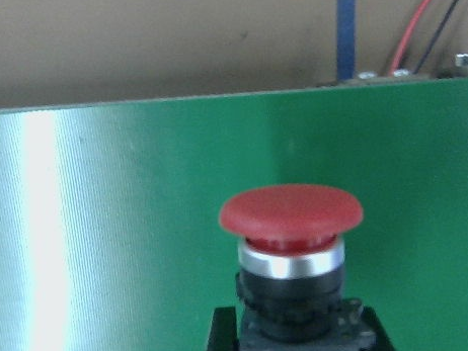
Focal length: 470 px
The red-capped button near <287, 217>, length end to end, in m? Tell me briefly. From one end to the other, the red-capped button near <287, 217> is roughly 0.044 meters.
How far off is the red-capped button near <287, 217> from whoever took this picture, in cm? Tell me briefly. Along the camera's viewing axis, the red-capped button near <287, 217> is 13.9 centimeters out.
